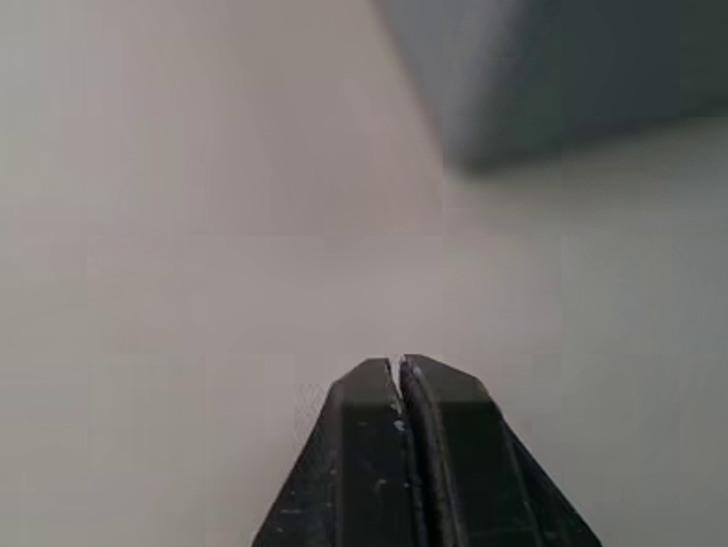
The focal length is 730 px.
The z-distance from the camera to the spot at pixel (367, 377) is 0.084 m.
From the lens, the spot at pixel (380, 490) is about 0.066 m away.
As the crow flies, the spot at pixel (410, 492) to the spot at pixel (315, 445) is 0.013 m.
The distance of the spot at pixel (404, 507) from the spot at pixel (380, 490) is about 0.003 m.
